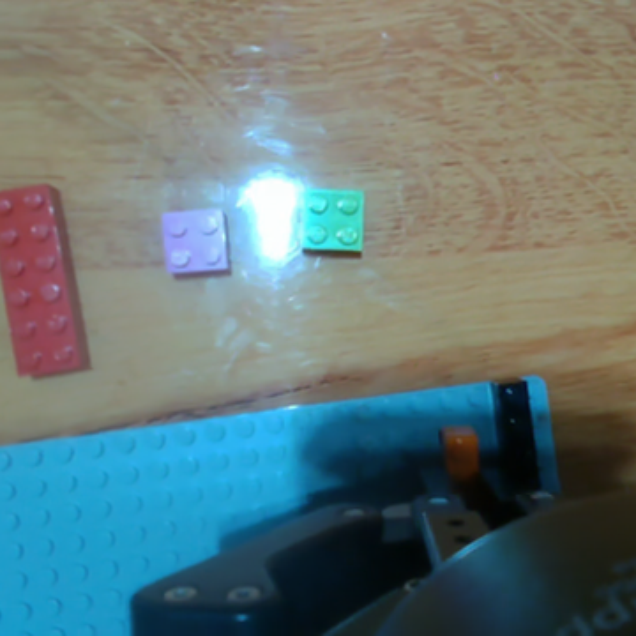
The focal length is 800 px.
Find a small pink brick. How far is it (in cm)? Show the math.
Position in the image: (193, 228)
Edges: (192, 210), (197, 272)
Size in pixels = sqrt((197 - 192)**2 + (272 - 210)**2) = 62 px
True size ~ 1.6 cm
Depth = focal length * true size / size in pixels = 800 * 1.6 / 62 = 20.6 cm
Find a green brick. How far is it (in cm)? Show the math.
Position in the image: (331, 209)
Edges: (302, 220), (363, 220)
Size in pixels = 363 - 302 = 61 px
True size ~ 1.6 cm
Depth = focal length * true size / size in pixels = 800 * 1.6 / 61 = 21.0 cm
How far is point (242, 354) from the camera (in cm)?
21.9
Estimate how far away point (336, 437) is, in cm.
21.4
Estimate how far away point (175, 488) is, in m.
0.211
